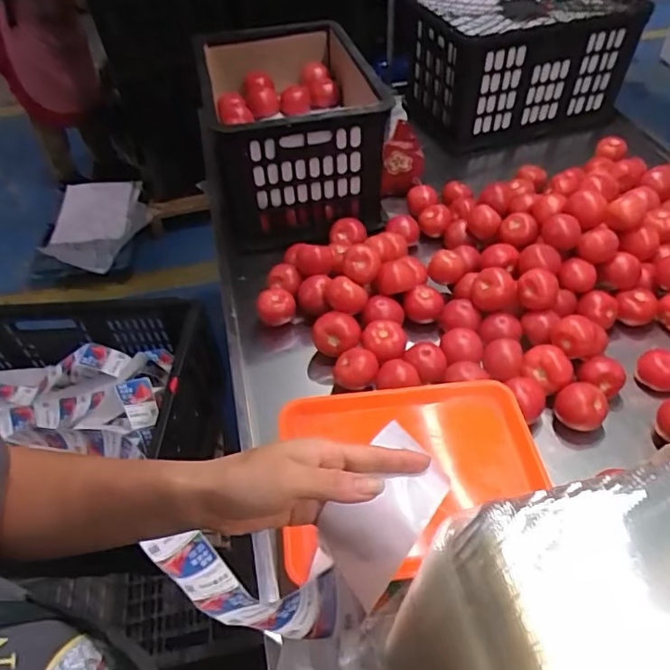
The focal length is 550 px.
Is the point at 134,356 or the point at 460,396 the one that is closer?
the point at 460,396

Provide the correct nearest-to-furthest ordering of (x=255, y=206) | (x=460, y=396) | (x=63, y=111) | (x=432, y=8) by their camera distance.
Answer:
(x=460, y=396) → (x=255, y=206) → (x=432, y=8) → (x=63, y=111)

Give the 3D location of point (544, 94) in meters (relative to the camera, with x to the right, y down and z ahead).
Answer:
(0.495, -0.567, 1.292)

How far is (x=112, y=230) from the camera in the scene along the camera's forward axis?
6.433 feet

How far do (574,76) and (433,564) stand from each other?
1.308 metres

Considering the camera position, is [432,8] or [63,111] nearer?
[432,8]

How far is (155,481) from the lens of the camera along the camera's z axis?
0.353 meters

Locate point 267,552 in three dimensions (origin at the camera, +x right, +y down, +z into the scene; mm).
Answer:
(-82, 264, 668)

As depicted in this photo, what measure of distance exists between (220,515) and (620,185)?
1.028 meters

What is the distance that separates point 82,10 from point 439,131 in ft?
3.719

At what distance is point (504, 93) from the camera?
1.255 metres

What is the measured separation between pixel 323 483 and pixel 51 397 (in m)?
0.814

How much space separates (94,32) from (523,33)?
1.329 metres

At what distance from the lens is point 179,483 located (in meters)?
0.346

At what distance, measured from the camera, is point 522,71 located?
122.4cm

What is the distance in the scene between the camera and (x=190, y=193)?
2061 millimetres

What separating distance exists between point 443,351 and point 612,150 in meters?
0.705

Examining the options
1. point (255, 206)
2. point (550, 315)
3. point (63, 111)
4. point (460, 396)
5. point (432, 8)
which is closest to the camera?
point (460, 396)

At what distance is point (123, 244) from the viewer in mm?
1952

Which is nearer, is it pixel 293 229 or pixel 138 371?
pixel 138 371

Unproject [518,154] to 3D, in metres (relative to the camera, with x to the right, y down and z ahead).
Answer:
(0.474, -0.465, 1.416)

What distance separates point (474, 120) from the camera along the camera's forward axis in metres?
1.308

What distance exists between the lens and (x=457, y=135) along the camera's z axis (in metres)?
1.347
